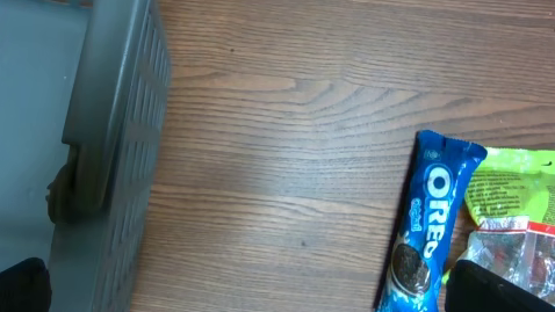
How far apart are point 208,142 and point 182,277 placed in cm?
14.1

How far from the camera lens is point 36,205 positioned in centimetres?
36.0

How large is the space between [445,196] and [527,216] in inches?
3.16

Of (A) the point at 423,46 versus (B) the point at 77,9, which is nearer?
(B) the point at 77,9

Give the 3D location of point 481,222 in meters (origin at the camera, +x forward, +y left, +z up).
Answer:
(0.386, -0.197, -0.064)

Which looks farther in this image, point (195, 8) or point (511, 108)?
point (511, 108)

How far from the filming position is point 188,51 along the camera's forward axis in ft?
1.248

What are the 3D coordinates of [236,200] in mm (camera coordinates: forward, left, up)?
(387, 43, -45)

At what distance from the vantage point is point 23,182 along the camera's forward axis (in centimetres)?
35.8

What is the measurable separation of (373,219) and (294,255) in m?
0.090

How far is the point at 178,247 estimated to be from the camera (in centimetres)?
37.9

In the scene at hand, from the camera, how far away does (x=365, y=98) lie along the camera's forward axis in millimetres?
403

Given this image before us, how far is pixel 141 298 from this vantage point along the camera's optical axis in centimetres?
37.4

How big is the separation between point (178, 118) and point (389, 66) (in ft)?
0.748

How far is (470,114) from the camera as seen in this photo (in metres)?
0.417

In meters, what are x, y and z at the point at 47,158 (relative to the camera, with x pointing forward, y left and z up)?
(0.361, 0.233, -0.003)

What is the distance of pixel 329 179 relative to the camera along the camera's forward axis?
0.399 metres

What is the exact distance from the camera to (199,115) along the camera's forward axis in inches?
15.03

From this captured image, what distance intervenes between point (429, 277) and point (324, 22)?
0.273 m

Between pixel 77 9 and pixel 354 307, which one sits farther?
pixel 354 307

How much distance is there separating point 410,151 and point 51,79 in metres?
0.378
